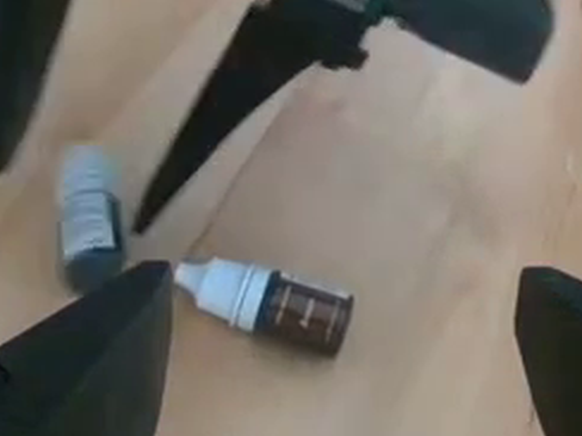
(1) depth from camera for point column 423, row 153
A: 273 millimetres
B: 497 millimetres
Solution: A
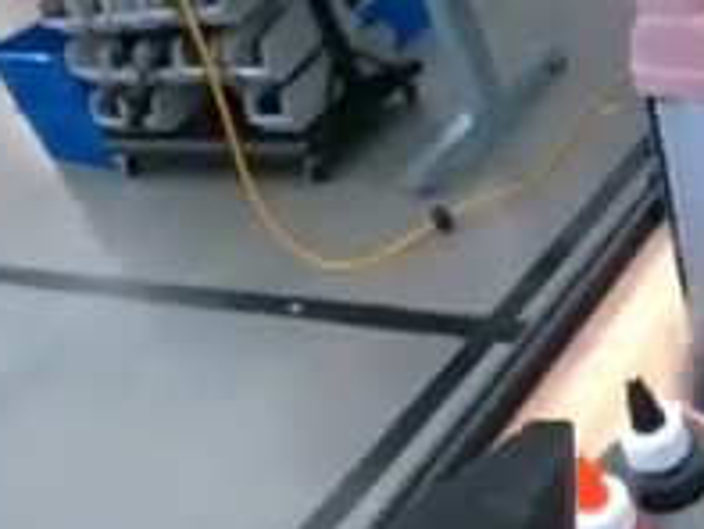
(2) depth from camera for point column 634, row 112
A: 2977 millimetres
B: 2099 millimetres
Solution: A
